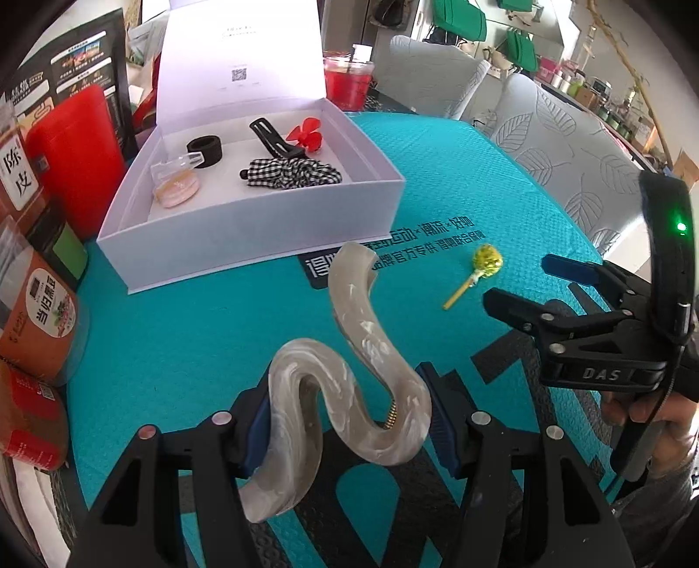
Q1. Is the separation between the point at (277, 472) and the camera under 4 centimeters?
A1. no

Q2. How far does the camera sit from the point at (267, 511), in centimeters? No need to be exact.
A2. That's 7 centimeters.

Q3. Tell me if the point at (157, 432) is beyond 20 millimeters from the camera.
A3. yes

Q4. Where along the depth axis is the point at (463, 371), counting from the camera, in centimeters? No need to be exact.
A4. The point at (463, 371) sits about 16 centimeters away.

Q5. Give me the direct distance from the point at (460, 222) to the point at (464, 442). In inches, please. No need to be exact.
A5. About 9 inches apart.

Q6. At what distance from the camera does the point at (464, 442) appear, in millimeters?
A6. Somewhere near 67 millimeters.

